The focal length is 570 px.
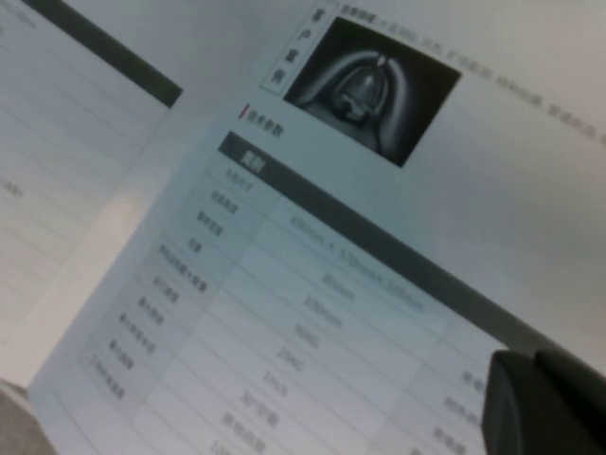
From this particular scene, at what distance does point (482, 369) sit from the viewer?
0.538 ft

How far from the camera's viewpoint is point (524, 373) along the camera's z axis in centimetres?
10.3

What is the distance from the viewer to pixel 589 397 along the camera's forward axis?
0.094m

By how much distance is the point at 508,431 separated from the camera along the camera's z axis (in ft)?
0.332

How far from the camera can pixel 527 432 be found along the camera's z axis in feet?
0.286

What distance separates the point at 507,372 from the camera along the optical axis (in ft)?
0.344
